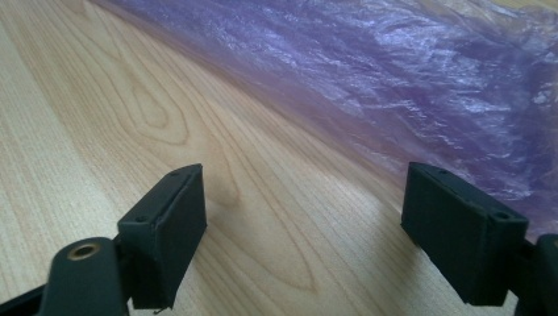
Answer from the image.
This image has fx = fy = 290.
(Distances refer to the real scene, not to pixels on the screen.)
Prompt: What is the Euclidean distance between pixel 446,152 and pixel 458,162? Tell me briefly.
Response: ~0.5 cm

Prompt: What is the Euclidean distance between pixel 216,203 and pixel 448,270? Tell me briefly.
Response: ~7.5 cm

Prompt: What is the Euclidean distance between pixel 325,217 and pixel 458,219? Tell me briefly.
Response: ~4.6 cm

